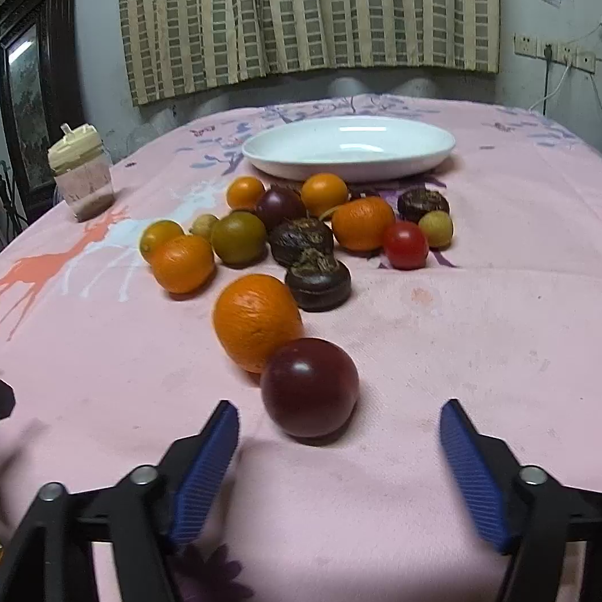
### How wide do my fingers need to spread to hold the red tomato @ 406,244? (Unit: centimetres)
Somewhere near 2.8 cm.

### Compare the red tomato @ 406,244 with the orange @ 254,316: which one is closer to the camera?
Closer: the orange

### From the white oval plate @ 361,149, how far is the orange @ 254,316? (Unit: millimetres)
I'd say 361 mm.

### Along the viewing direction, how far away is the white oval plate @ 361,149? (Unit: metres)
0.422 m.

